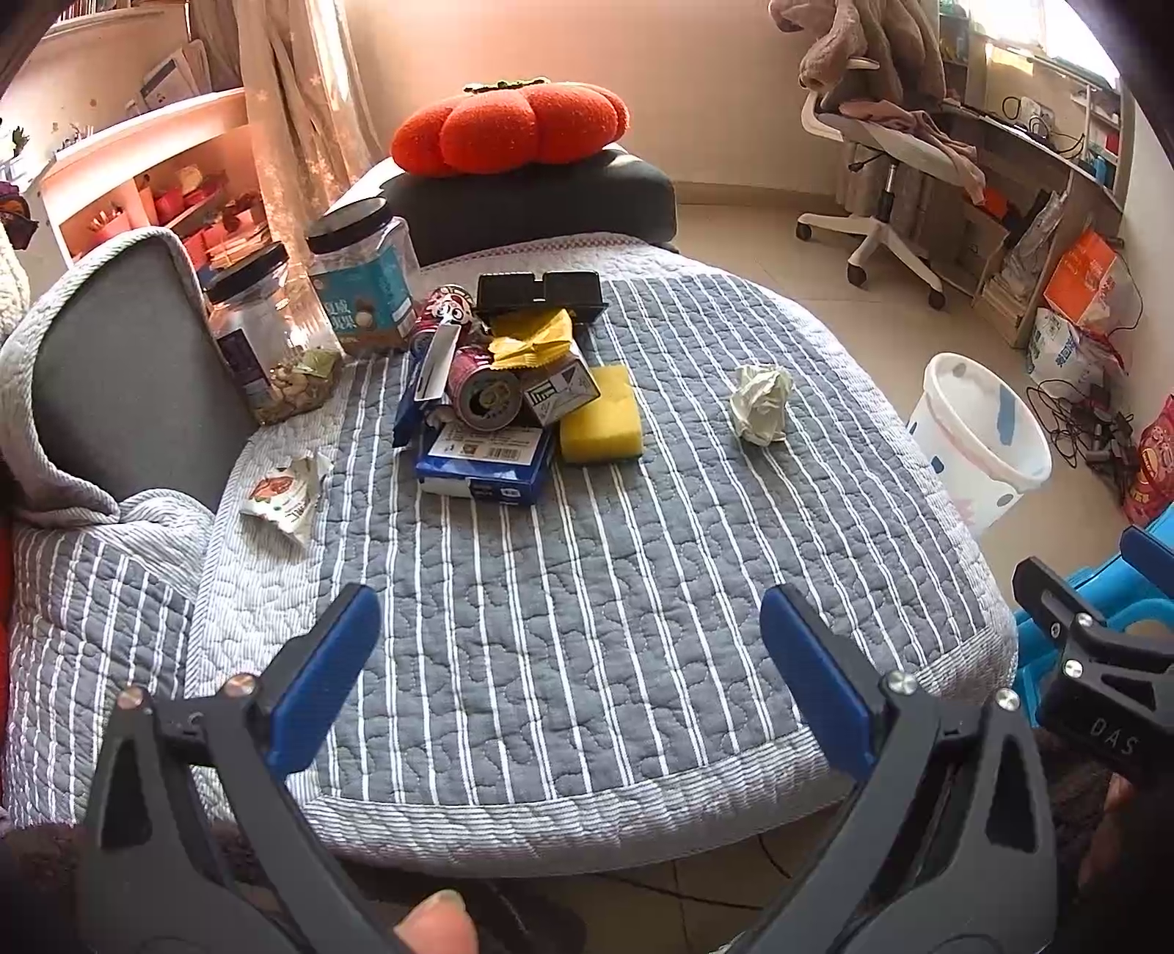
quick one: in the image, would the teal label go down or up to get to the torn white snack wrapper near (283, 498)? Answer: Down
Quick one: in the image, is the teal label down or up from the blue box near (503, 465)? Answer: Up
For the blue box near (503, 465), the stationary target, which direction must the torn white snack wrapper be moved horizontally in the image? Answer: Right
